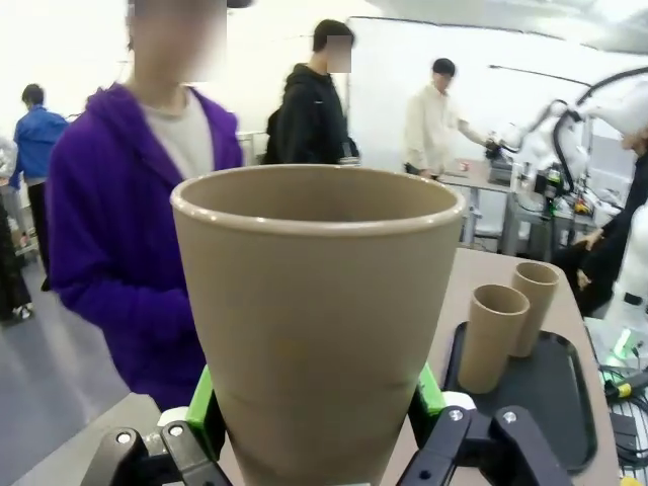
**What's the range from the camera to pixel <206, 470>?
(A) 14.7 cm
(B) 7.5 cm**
(B) 7.5 cm

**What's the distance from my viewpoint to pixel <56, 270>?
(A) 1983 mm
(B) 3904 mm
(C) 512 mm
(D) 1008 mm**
(C) 512 mm

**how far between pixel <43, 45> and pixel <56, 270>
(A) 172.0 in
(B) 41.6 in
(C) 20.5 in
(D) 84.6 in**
(A) 172.0 in

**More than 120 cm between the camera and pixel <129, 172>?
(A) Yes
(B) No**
(B) No

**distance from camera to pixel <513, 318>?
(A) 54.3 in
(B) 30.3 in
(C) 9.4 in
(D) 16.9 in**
(D) 16.9 in

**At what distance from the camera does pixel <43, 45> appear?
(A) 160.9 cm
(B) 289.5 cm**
(B) 289.5 cm

